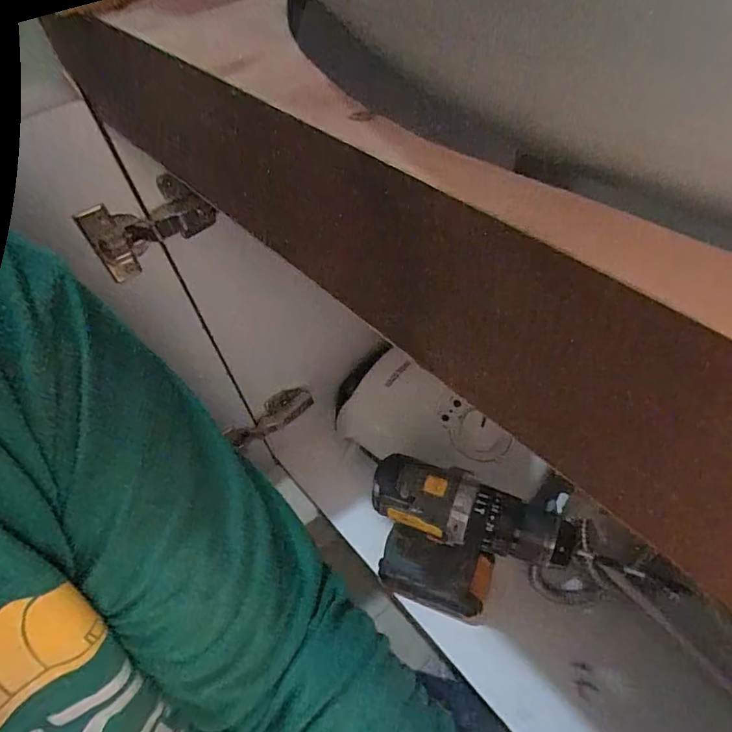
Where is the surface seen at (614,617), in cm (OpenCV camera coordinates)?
(25.1, 25.4, 51.2)

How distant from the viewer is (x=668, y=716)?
0.486 m

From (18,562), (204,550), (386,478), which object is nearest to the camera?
(18,562)

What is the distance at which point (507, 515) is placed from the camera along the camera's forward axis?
15.52 inches

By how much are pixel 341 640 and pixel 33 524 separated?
161 millimetres

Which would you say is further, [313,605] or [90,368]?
[313,605]

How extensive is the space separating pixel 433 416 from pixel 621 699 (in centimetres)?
34.0

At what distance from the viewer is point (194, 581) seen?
0.752 feet

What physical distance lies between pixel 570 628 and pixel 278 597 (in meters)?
0.402

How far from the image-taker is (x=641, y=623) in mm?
502

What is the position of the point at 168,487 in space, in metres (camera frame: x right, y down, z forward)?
(-0.088, 0.054, 0.225)

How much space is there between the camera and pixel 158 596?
21.8cm

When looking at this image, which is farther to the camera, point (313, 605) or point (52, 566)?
point (313, 605)

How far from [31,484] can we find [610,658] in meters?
0.557

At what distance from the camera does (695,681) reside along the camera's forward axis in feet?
1.566

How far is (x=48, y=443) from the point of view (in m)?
0.183

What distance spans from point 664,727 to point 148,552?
536 millimetres

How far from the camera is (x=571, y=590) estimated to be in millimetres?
533

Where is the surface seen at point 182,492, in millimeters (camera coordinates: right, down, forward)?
(-83, 57, 231)

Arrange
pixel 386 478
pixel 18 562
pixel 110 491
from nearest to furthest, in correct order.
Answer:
pixel 18 562 → pixel 110 491 → pixel 386 478

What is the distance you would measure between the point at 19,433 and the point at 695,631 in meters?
0.574

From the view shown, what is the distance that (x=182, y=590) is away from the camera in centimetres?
22.5

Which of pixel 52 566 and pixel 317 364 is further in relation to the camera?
pixel 317 364
